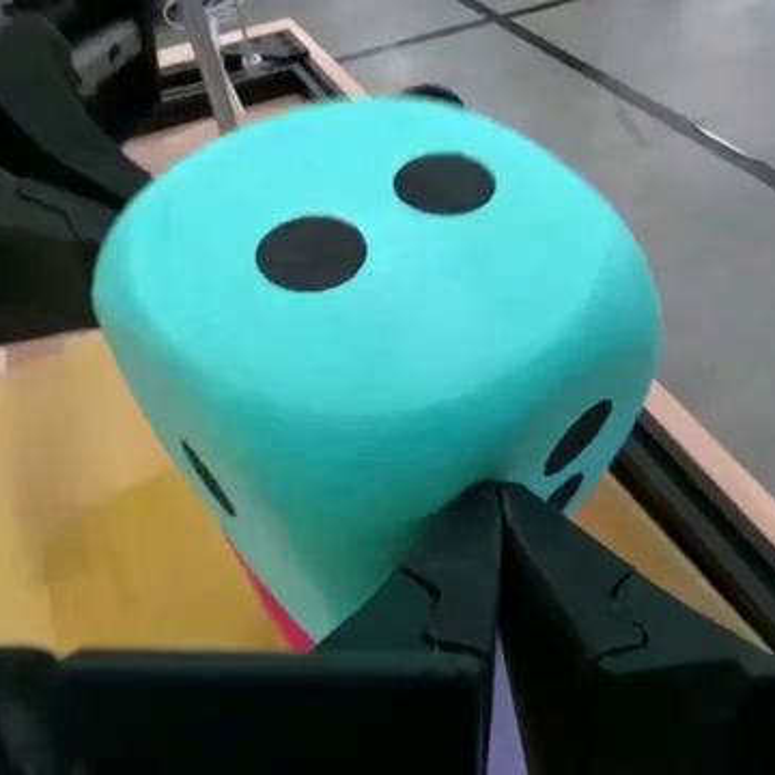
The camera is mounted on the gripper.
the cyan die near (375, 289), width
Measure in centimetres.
About 8.8 centimetres

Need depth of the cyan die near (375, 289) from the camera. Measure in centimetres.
About 11.2 centimetres

